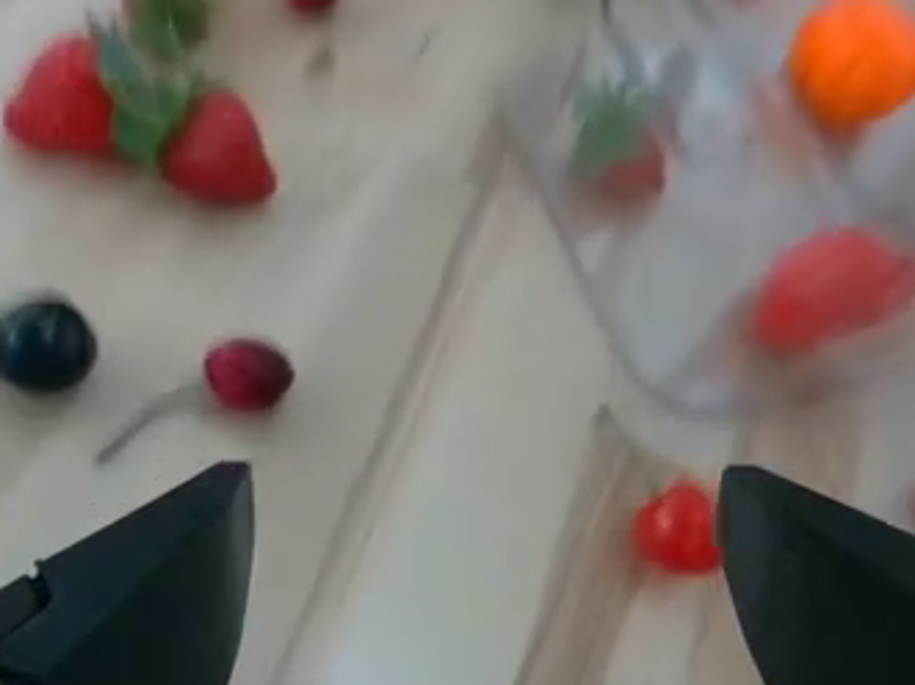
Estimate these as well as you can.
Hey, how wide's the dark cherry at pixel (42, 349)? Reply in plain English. From the image, the width of the dark cherry at pixel (42, 349) is estimated at 2.3 centimetres.
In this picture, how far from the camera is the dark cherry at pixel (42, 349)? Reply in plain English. The dark cherry at pixel (42, 349) appears at a camera distance of 20.7 centimetres.
